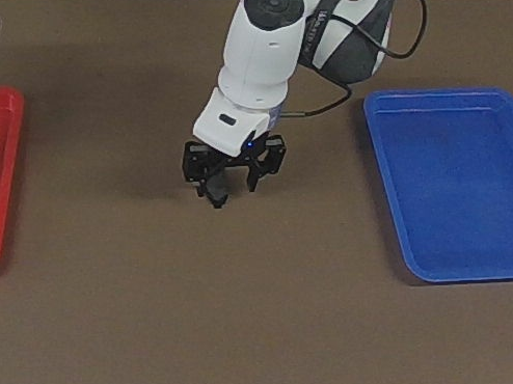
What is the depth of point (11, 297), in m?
0.891
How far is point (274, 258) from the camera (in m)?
0.930
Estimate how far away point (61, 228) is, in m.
0.952
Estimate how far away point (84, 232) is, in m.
0.948
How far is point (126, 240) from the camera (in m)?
0.943
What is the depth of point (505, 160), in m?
1.031
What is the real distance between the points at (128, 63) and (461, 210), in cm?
59.9
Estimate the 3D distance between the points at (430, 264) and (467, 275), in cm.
5.1
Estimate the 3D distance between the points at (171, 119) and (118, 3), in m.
0.289
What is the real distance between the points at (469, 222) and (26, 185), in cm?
68.2
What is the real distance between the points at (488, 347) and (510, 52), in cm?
56.4
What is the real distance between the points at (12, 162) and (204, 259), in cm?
33.3
